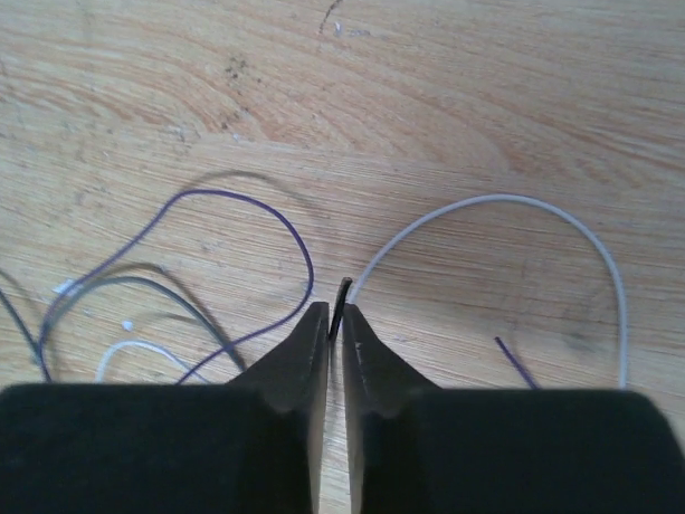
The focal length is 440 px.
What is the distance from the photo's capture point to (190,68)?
0.576ft

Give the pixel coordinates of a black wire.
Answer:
(342,292)

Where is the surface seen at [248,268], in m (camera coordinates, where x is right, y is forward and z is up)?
(-0.039, 0.183, -0.005)

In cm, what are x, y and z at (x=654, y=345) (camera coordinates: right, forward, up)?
(10.8, 14.9, -3.1)

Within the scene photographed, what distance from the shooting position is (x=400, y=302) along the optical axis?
0.169m

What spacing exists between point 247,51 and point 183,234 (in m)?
0.078

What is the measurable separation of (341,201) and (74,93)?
12.8 cm

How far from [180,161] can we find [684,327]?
198 millimetres

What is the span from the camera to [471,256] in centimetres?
16.0

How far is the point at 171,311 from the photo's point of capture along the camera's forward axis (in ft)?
0.643

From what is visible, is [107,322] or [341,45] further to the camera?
[107,322]

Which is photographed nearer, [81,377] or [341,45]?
[341,45]

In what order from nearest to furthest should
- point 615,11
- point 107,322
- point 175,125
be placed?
point 615,11, point 175,125, point 107,322

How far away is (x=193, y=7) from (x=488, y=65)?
0.115 meters

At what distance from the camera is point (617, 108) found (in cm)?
14.1

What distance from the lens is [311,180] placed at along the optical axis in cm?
17.1

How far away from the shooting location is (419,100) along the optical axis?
156mm

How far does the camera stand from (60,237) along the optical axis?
20.5cm
